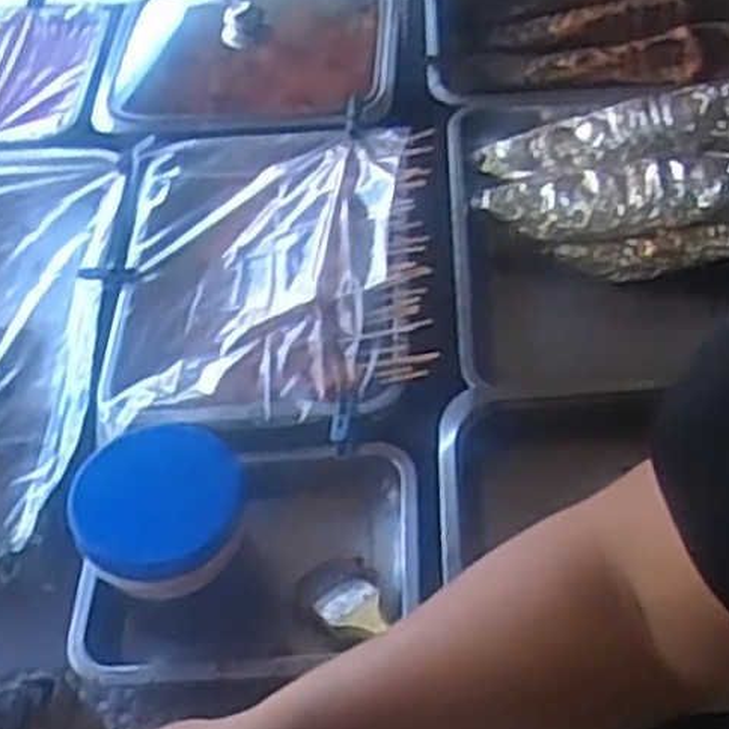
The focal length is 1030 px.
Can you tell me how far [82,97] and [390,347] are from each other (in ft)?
1.707

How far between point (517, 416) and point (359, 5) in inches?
25.78

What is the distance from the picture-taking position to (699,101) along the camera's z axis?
1.014 m

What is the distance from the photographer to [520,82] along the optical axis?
1192 mm

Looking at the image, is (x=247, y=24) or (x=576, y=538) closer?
(x=576, y=538)

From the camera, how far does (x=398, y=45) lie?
4.297 ft

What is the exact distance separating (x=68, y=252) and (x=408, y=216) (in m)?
0.345

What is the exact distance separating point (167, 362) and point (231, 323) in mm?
65

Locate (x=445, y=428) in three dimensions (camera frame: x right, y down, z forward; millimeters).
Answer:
(68, 54, 866)

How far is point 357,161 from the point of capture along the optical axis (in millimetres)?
1038

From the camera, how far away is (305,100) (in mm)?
1273

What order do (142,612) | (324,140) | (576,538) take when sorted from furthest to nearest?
(324,140), (142,612), (576,538)

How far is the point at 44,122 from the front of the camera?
45.61 inches

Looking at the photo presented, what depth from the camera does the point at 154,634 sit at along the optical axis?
0.817 meters

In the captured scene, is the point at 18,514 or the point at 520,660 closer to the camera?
the point at 520,660

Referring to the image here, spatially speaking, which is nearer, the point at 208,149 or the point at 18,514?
the point at 18,514

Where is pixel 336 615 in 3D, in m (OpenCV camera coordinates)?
(-0.020, 0.186, 0.782)

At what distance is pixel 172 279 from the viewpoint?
0.988 meters

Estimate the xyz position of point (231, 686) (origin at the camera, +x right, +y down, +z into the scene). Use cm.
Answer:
(-9.5, 23.1, 76.8)

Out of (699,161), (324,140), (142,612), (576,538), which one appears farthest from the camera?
(324,140)

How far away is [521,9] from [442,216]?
0.427m

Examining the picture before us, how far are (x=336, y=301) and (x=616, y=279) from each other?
0.285 meters

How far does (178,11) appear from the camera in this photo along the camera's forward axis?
1.316 m
